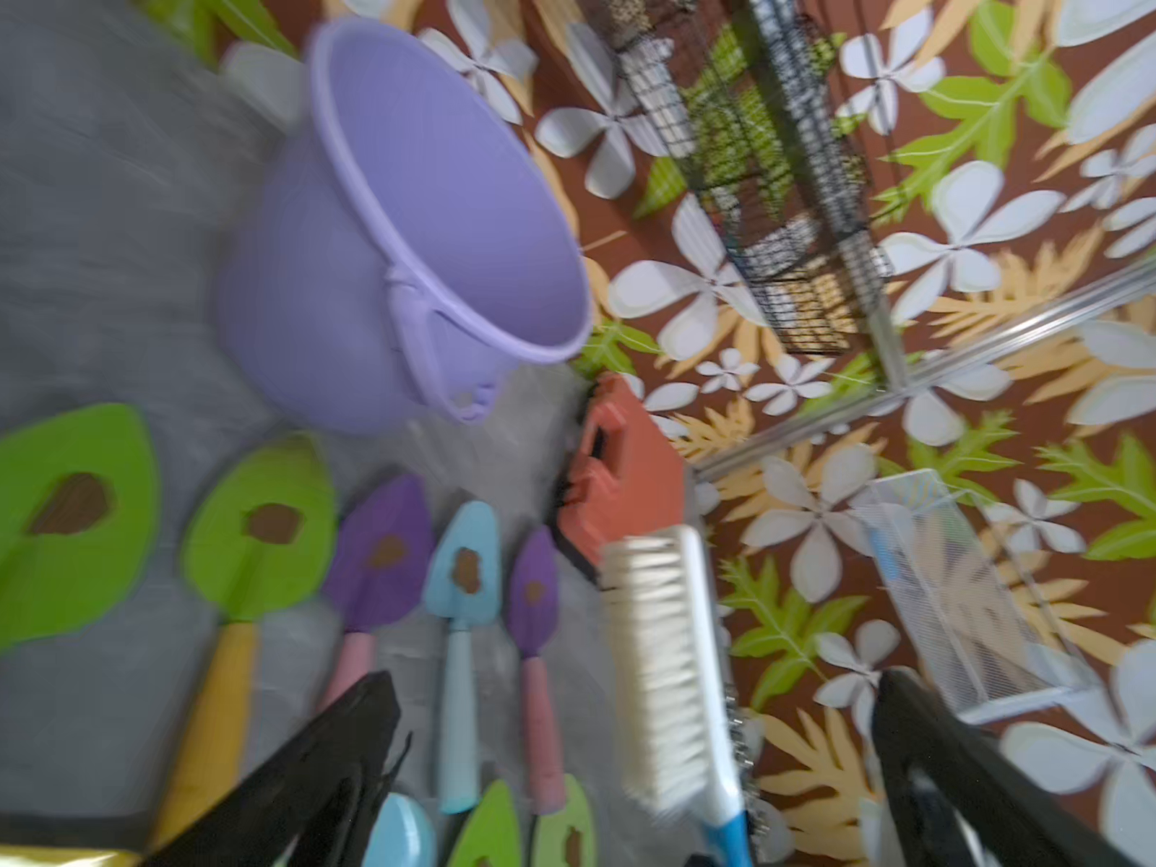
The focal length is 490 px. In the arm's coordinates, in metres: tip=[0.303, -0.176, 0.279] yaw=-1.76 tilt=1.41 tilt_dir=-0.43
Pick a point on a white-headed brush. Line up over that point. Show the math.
White-headed brush: pixel (660, 660)
Where the gripper would land: (85, 844)
Offset right in the picture ≈ 0.053 m
Offset up in the picture ≈ 0.032 m
Picture right, in the arm's axes = (cos(yaw), sin(yaw)) = (cos(-1.76), sin(-1.76)) = (-0.188, -0.982)
Picture up, in the arm's axes = (-sin(yaw), cos(yaw)) = (0.982, -0.188)
Move = offset right · picture right + offset up · picture up = 0.053 · (-0.188, -0.982) + 0.032 · (0.982, -0.188) = (0.021, -0.058) m
Goal = tip + move = (0.303, -0.176) + (0.021, -0.058) = (0.324, -0.234) m
Distance to move = √(0.021² + (-0.058)²) = 0.062 m
Already lined up (within 0.02 m)? 0.062 ≥ 0.02, so no
